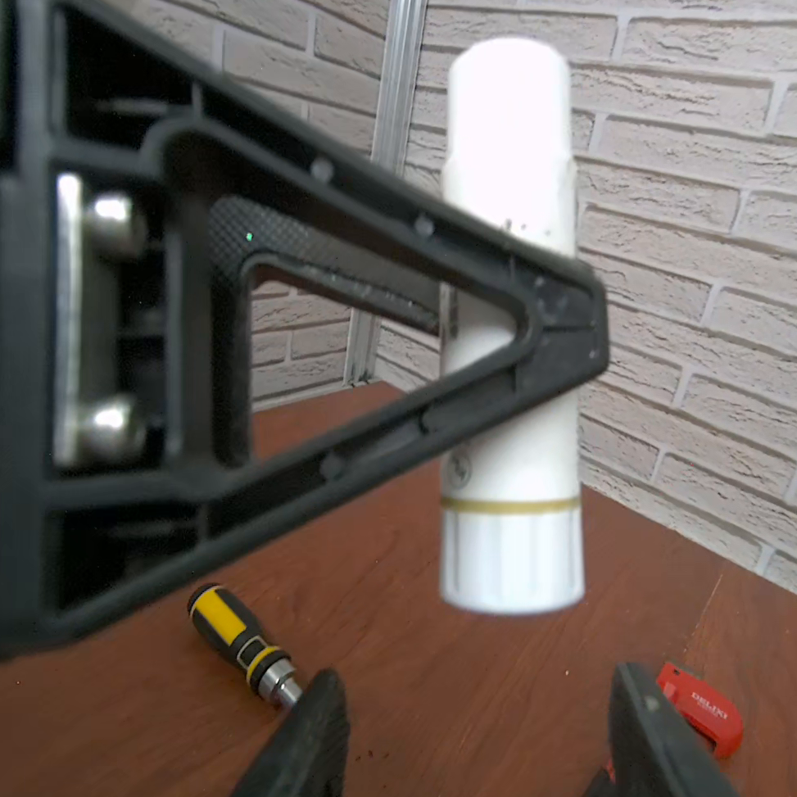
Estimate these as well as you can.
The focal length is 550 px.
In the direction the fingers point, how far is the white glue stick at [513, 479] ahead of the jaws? About 1.0 centimeters along the axis.
